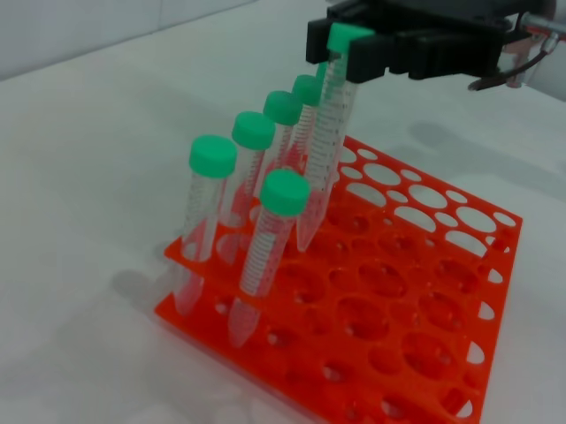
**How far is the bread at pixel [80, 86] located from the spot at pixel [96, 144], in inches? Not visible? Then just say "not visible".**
not visible

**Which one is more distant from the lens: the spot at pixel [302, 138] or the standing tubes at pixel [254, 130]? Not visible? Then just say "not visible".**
Between the spot at pixel [302, 138] and the standing tubes at pixel [254, 130], the more distant from the lens is the spot at pixel [302, 138].

